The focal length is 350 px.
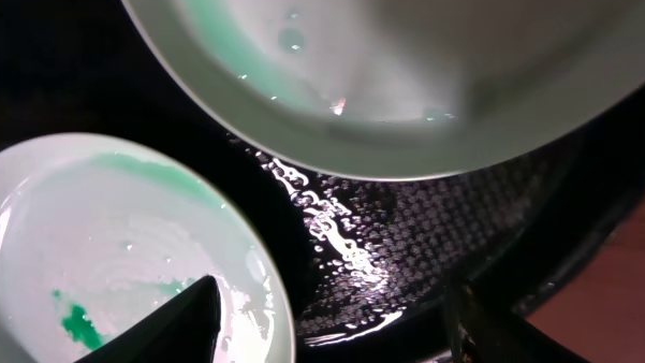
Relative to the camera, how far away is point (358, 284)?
172 mm

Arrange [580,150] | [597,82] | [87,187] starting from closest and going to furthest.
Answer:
[597,82] < [580,150] < [87,187]

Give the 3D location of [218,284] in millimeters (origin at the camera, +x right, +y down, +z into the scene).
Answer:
(-53, 52, 177)

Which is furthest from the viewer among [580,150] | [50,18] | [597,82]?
[50,18]

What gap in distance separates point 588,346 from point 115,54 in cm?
25.7

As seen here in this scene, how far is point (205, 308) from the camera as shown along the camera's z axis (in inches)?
3.38

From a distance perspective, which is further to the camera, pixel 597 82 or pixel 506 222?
pixel 506 222

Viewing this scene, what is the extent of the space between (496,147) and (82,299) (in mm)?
217

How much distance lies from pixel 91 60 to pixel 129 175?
54 millimetres

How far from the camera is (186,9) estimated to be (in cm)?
13.3

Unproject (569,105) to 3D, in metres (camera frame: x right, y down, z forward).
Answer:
(0.076, -0.023, 0.105)

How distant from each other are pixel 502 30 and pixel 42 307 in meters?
0.263

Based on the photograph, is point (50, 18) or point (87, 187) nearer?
point (50, 18)

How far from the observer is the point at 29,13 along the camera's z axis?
5.97 inches

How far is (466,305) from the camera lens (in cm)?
8.1

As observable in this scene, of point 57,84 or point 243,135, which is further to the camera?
point 57,84

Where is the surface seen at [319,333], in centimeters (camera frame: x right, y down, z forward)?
(-0.2, 8.2, 18.8)

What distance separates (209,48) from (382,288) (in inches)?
5.20

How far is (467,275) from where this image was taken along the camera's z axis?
15.9cm

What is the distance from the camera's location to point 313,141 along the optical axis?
13.7cm

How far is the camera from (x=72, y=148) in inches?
6.32

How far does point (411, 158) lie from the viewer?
0.127 metres

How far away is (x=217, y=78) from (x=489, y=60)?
0.103m
